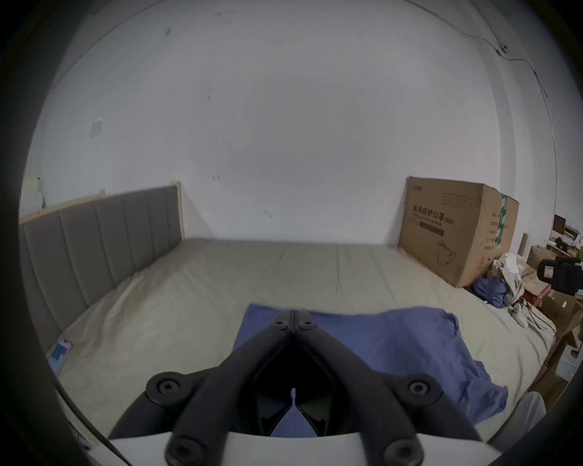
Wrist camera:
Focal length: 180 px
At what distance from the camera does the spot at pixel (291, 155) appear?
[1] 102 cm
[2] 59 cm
[1]

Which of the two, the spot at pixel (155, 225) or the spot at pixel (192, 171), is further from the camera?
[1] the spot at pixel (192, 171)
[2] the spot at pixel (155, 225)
[1]

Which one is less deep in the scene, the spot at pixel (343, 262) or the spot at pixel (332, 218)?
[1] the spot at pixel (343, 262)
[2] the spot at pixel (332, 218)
[1]

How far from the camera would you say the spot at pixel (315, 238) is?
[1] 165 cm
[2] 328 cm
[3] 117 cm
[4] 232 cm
[3]

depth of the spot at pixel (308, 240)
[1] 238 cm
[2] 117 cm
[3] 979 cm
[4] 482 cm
[2]

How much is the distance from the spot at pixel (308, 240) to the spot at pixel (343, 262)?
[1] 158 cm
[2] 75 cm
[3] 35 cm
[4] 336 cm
[3]

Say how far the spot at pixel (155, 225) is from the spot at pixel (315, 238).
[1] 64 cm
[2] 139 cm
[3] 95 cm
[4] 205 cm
[3]

